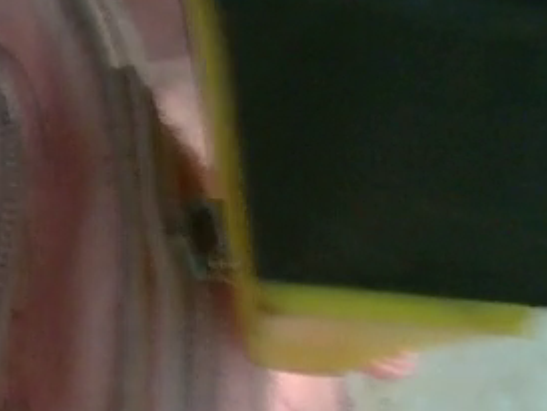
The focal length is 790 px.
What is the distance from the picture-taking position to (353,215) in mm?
77

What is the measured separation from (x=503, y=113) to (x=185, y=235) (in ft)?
0.182

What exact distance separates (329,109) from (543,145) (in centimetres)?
1.9

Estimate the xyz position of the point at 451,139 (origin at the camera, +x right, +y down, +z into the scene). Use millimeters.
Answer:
(15, -5, 71)

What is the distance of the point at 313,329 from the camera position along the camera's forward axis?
0.093 metres

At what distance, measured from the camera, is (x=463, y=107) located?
0.068 meters

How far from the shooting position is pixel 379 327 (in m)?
0.091

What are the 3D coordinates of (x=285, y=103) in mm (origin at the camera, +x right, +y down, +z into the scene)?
(1, -8, 66)

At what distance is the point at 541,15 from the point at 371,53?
0.012 m

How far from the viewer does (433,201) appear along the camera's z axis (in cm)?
7.7

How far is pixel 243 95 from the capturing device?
0.065 meters

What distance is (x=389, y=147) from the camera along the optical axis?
0.071 meters

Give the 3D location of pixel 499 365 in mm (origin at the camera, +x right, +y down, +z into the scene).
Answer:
(60, 43, 220)

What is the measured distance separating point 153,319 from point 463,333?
0.133 feet

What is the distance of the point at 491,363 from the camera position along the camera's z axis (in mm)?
220

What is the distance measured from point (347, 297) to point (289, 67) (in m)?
0.032

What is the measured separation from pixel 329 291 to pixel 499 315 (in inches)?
0.80

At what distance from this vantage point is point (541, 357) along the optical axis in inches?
8.64
